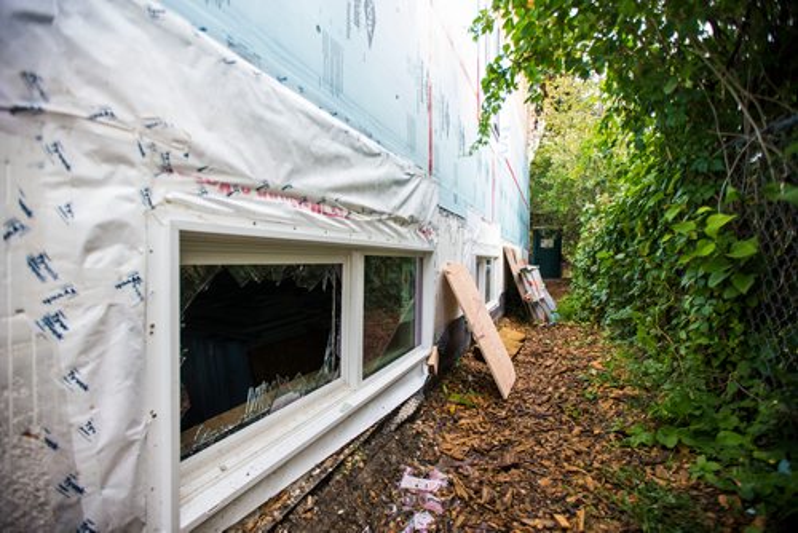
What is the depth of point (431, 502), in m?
2.152
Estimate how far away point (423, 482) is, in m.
2.320
